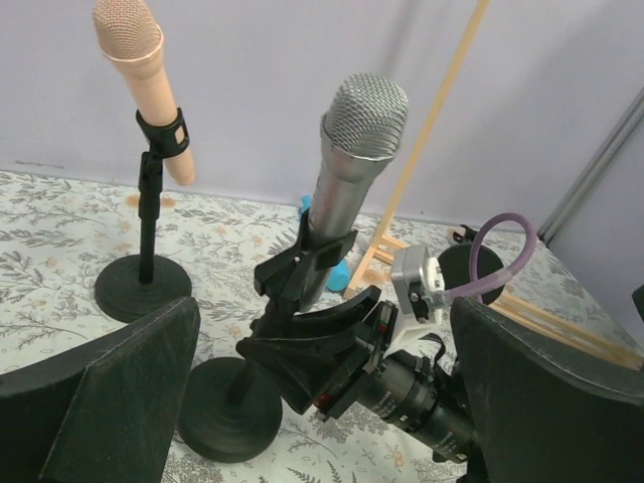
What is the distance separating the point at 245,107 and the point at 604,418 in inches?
27.22

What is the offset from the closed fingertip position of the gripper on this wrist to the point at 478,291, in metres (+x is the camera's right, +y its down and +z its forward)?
(0.102, 0.013, 0.134)

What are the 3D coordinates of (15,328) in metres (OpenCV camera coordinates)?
(-0.323, 0.092, 0.460)

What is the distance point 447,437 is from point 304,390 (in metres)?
0.117

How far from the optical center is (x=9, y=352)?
17.21 inches

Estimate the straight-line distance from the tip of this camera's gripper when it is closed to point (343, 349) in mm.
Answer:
174

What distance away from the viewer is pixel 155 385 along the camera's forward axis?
11.0 centimetres

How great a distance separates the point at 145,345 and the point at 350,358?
22.5 cm

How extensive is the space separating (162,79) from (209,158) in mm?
355

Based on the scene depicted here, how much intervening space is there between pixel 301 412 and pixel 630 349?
2.314ft

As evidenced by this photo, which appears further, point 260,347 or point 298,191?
point 298,191

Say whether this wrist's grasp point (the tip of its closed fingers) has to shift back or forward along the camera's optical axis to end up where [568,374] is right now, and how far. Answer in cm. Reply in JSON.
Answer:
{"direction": "back", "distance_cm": 7.1}

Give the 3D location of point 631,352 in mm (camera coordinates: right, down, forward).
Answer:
(510, 183, 690)

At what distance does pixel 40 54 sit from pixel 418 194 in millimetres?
667

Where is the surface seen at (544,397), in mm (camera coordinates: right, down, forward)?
(44, 31, 84)

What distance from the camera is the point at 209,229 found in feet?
2.236

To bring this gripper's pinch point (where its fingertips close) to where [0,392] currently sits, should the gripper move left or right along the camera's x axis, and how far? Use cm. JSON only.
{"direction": "left", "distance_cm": 4.9}

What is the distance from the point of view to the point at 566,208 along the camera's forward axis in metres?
1.001

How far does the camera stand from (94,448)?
0.269 feet

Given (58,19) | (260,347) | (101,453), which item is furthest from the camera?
(58,19)

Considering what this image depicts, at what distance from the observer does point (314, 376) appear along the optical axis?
33.9cm

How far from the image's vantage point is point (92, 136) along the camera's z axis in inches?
26.29

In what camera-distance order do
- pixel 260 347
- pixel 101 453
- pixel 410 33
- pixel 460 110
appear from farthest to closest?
1. pixel 460 110
2. pixel 410 33
3. pixel 260 347
4. pixel 101 453

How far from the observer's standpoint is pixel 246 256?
2.157ft

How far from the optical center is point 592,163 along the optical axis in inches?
36.92

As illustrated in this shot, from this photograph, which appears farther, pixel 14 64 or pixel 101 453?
pixel 14 64
